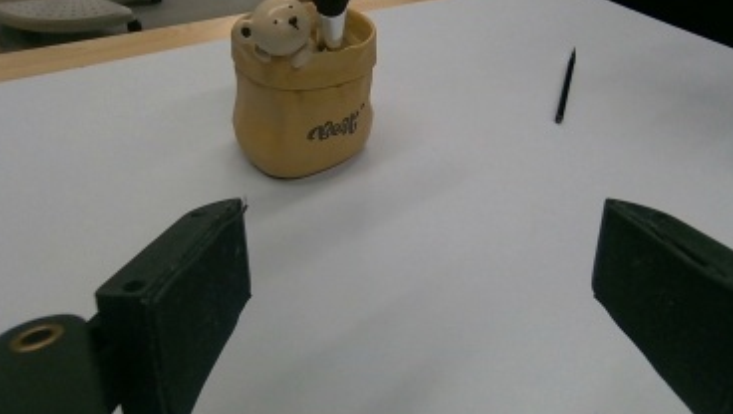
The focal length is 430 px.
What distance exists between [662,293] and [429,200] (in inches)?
7.16

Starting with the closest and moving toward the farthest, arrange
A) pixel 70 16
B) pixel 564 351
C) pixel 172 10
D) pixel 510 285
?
pixel 564 351 < pixel 510 285 < pixel 70 16 < pixel 172 10

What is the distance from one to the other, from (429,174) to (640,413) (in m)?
0.161

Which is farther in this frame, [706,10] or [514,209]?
[706,10]

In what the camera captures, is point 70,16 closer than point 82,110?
No

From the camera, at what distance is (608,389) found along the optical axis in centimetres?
18.0

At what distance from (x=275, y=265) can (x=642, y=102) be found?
33.9 centimetres

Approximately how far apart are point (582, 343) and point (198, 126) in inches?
10.19

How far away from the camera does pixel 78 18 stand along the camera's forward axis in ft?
4.963

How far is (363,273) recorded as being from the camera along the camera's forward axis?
215 mm

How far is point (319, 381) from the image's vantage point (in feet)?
0.575

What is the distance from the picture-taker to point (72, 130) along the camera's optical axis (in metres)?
0.278

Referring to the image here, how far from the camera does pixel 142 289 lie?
0.216ft

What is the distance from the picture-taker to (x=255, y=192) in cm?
25.0

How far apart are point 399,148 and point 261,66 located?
0.111 m

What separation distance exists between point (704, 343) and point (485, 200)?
194 mm

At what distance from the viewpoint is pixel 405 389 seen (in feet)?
0.575

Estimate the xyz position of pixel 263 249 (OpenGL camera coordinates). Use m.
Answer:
(-0.052, -0.022, -0.221)

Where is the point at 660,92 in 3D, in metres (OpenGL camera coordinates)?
(0.265, 0.103, -0.377)

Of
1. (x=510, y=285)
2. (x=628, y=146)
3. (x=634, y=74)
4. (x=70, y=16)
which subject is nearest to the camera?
(x=510, y=285)

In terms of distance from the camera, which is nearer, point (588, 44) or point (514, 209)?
point (514, 209)

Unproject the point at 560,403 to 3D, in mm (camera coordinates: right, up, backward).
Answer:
(79, -80, -175)

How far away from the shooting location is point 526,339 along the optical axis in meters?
0.195
